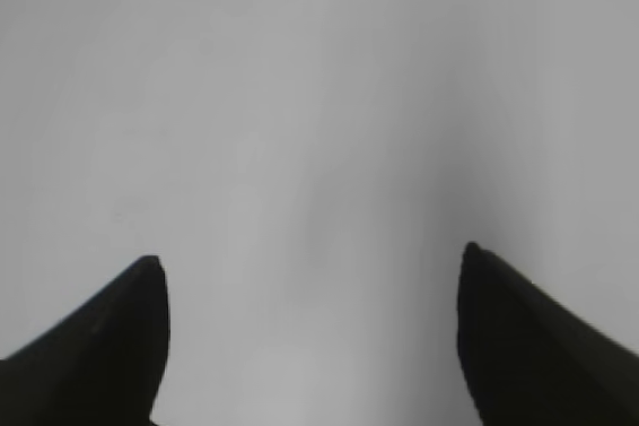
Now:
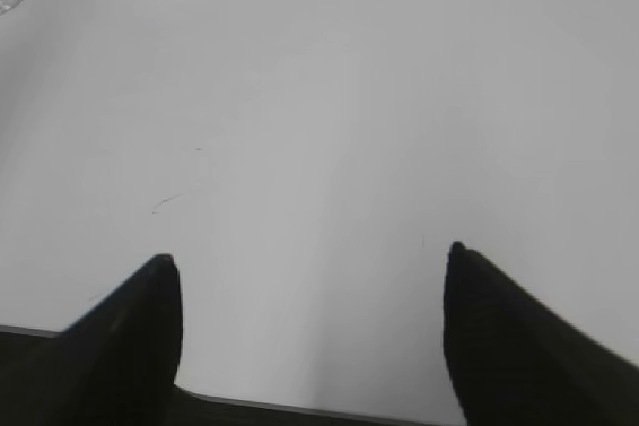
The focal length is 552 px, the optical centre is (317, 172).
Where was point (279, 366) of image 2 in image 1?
[265, 405]
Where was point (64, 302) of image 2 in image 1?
[32, 329]
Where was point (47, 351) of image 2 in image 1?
on the gripper
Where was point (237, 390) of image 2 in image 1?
out of view
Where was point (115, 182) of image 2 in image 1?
[76, 181]
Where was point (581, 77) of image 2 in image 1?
[629, 41]
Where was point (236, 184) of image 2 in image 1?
[215, 185]
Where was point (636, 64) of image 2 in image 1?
out of view
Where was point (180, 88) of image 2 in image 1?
[143, 54]
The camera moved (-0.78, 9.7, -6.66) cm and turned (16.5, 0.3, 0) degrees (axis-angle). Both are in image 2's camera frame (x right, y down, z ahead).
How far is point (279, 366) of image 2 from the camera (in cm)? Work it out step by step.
Same point in image 1: (265, 405)
Lens distortion: small
Without the rotation = (265, 405) rotated by (-16.5, -0.3, 0) degrees = (252, 625)
Disparity in y = 625 - 366 = 259 px
Pixels from centre = 625 - 172 = 453 px
Depth = (focal length * move down - pixels from centre * move ahead) / disparity = (552 * 9.7 - 453 * (-6.66)) / 259 = (5354.4 - (-3016.98)) / 259 = 8371.38 / 259 = 32.3 cm
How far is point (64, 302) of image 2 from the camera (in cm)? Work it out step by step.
Same point in image 1: (32, 329)
Lens distortion: small
Without the rotation = (32, 329) rotated by (-16.5, -0.3, 0) degrees = (-12, 523)
Disparity in y = 523 - 302 = 221 px
Pixels from centre = 523 - 172 = 351 px
Depth = (focal length * move down - pixels from centre * move ahead) / disparity = (552 * 9.7 - 351 * (-6.66)) / 221 = (5354.4 - (-2337.66)) / 221 = 7692.06 / 221 = 34.8 cm
